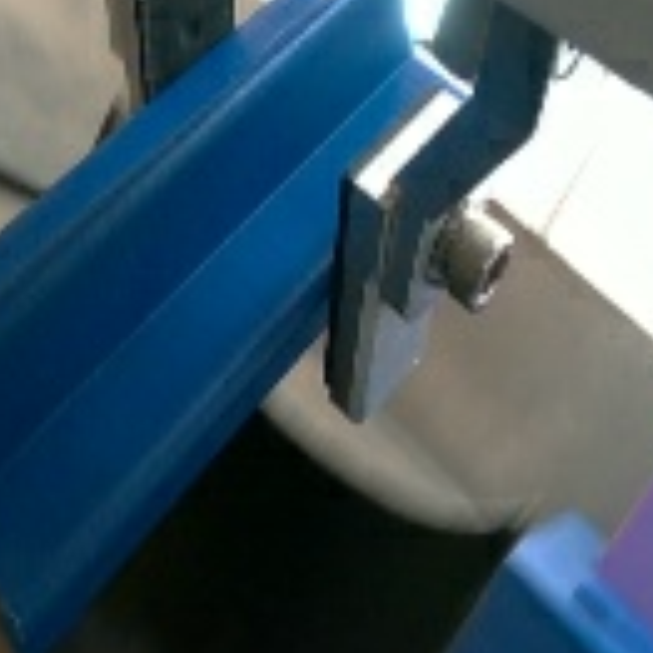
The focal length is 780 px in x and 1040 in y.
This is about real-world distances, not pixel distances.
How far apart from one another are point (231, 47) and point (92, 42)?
0.332 m

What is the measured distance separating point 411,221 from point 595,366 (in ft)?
1.611

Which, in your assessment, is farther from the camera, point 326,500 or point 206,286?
point 326,500

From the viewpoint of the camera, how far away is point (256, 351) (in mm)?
119

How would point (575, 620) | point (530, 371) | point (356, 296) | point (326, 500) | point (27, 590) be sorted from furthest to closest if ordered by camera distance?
point (530, 371) → point (575, 620) → point (326, 500) → point (356, 296) → point (27, 590)

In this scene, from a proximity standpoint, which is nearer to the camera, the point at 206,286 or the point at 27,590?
the point at 27,590

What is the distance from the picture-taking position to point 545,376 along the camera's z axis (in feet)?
1.875

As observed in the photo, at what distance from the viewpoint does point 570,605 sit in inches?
10.18

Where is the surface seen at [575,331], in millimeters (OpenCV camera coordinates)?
(175, 4, 576)

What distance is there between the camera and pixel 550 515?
547 millimetres

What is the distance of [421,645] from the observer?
14.7 centimetres

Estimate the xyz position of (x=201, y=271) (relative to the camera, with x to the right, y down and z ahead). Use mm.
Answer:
(-20, -7, 125)

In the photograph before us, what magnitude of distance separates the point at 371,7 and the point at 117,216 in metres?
0.056

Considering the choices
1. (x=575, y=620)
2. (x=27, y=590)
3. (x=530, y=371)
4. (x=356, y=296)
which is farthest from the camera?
(x=530, y=371)

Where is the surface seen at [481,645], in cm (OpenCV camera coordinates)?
(5.1, 8.0, 26.0)

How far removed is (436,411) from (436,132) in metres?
0.483

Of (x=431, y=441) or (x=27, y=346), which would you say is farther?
(x=431, y=441)

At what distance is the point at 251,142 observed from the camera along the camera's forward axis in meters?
0.130

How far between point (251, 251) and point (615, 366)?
19.11 inches

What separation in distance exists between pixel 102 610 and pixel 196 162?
0.081 metres

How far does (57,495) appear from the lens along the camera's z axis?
0.103m

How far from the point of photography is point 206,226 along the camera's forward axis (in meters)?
0.126

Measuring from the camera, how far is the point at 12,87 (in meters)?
0.372
